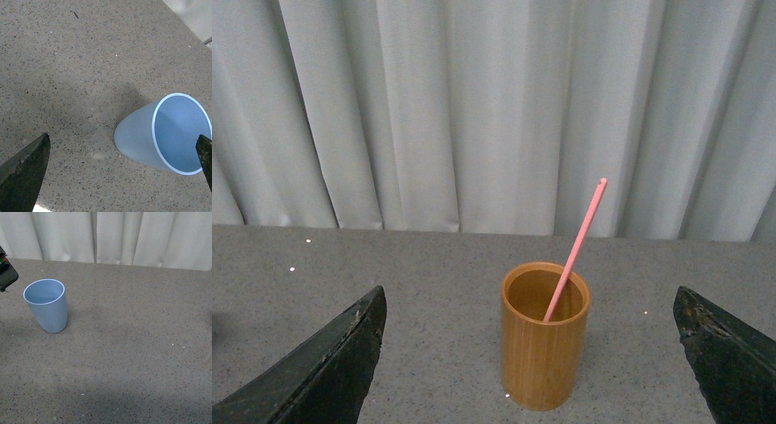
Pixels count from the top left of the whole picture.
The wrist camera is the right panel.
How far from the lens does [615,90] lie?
20.24 inches

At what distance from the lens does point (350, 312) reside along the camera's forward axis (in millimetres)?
85

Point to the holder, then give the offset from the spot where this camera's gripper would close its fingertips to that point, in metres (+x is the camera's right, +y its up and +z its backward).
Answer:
[546,354], offset (0.038, -0.100, -0.210)

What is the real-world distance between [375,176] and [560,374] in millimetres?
444

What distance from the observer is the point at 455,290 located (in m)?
0.506

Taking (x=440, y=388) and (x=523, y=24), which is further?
(x=523, y=24)

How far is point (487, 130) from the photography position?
550 millimetres

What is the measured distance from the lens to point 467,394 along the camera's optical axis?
37.1cm

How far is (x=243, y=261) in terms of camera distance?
1.851 feet

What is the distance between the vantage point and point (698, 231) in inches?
26.59

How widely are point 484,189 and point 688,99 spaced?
345mm

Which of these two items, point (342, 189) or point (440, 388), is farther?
point (342, 189)

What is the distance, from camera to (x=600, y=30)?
48.8 centimetres

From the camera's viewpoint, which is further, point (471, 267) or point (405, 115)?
point (471, 267)

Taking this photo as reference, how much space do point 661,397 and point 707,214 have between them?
41.0cm

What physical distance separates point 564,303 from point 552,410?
0.111m

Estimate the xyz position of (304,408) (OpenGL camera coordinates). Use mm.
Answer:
(-35, -36, -64)

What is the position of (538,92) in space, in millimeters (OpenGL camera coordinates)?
(64, 177, -504)
